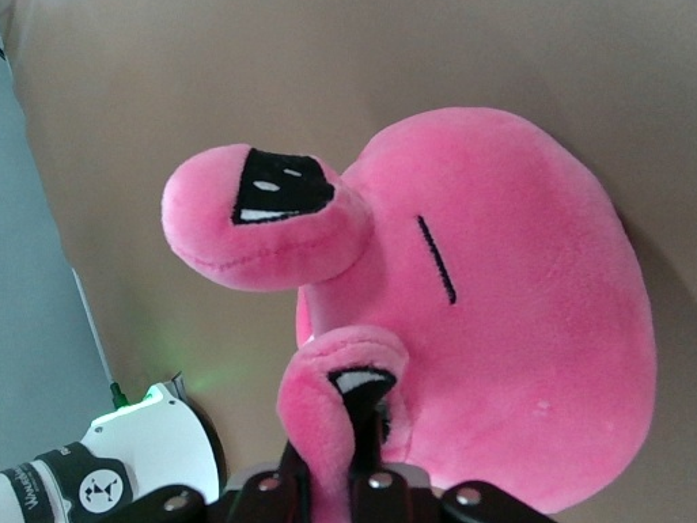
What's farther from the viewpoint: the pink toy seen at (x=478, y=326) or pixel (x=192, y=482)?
Pixel (x=192, y=482).
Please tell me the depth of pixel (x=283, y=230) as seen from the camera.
14.2cm.
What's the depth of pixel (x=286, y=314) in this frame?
Depth: 45.7cm.
